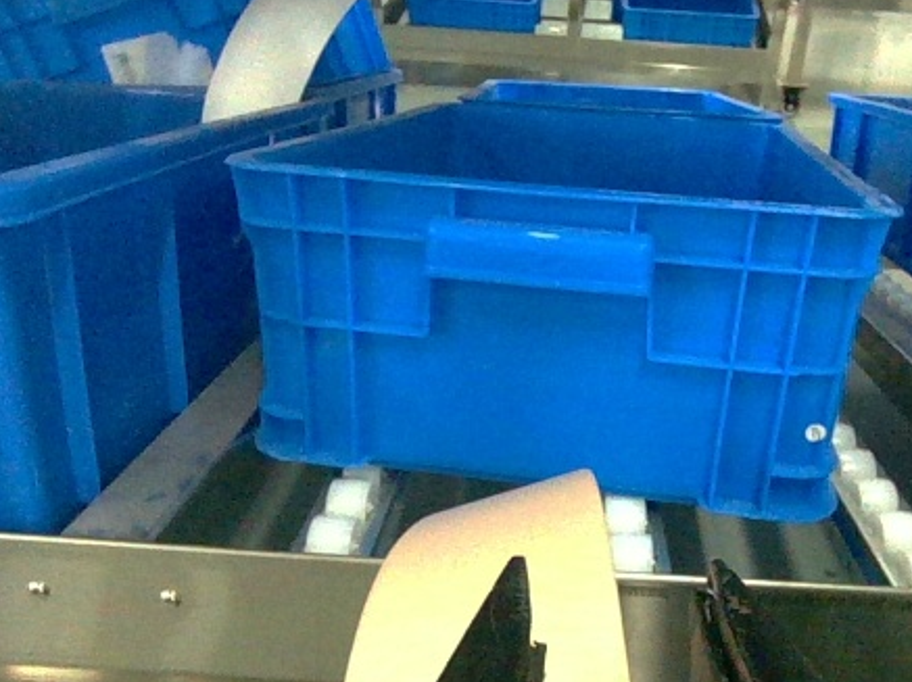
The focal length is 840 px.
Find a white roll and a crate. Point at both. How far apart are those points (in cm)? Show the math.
White roll: at (625, 514), depth ≈ 43.0 cm
Crate: at (510, 299), depth ≈ 39.9 cm
Gap across the image ≈ 12.2 cm
Depth gap = 43.0 - 39.9 = 3.1 cm
Straight-line distance = √(gap across the image² + depth gap²) = √(12.2² + 3.1²) = 12.6 cm
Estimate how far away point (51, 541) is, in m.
0.354
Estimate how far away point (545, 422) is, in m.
0.427
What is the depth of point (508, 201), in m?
0.376
